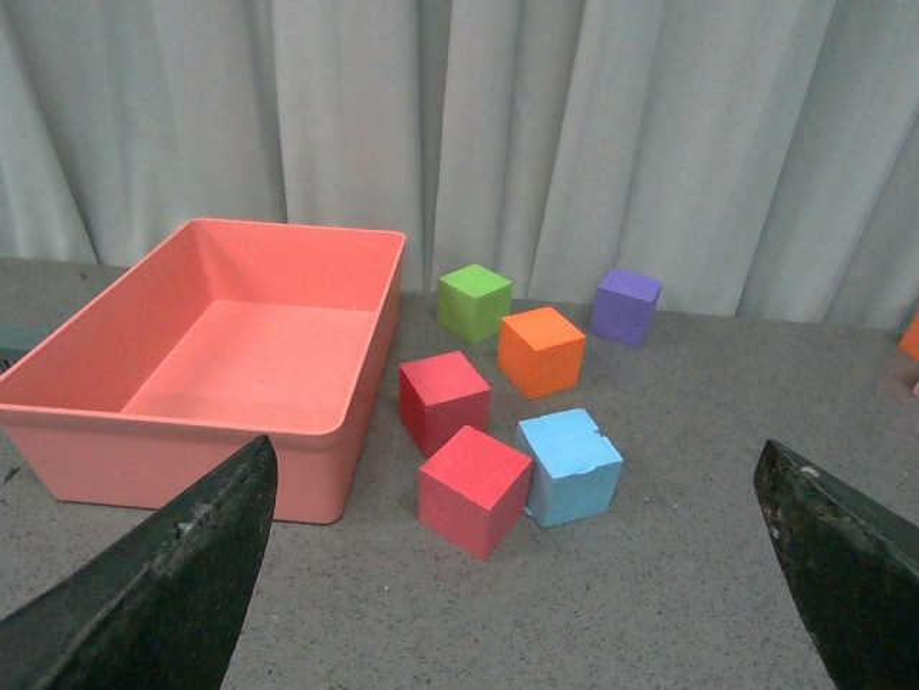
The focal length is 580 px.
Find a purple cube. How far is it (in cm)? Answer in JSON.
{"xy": [626, 295], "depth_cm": 62.8}
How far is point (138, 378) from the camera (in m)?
0.533
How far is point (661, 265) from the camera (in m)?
0.698
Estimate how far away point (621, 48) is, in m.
0.551
